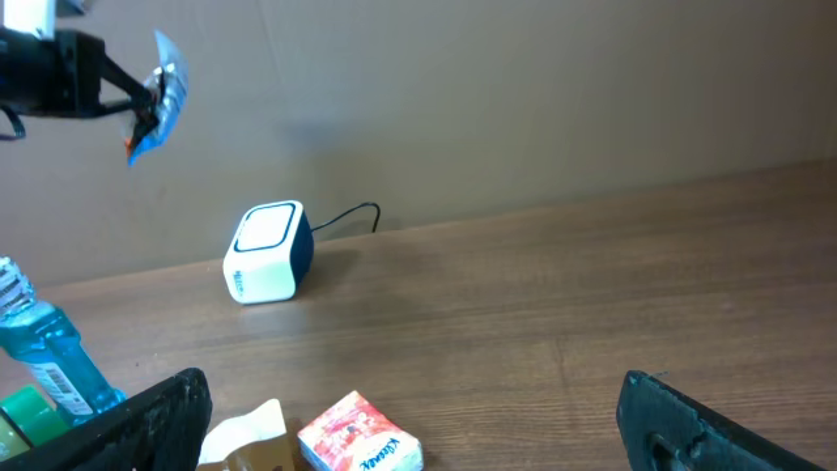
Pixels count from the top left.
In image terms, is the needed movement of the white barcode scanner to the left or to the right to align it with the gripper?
Right
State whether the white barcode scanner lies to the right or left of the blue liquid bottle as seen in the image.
Right
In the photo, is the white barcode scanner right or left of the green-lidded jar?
Right
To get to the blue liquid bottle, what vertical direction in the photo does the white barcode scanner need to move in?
Down
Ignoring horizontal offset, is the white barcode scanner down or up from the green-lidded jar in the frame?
Up
